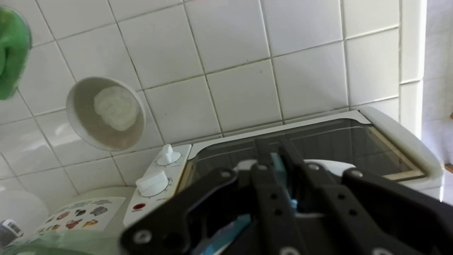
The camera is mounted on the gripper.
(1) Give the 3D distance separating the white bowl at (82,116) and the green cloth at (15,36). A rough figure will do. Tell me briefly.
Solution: Somewhere around 6 inches.
